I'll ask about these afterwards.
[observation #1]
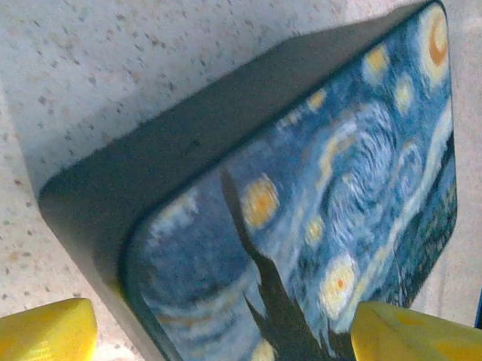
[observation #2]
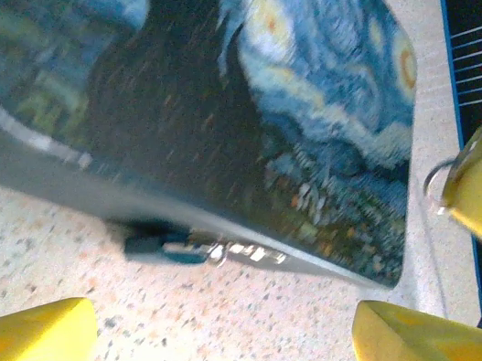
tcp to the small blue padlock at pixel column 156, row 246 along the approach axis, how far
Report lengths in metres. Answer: 0.040 m
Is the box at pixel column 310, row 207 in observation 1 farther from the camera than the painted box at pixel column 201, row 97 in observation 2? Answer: Yes
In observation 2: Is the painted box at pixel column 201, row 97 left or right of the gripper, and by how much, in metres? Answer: 0.005 m to the left
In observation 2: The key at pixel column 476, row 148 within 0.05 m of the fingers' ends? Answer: No
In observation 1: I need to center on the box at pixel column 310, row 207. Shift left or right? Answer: Right
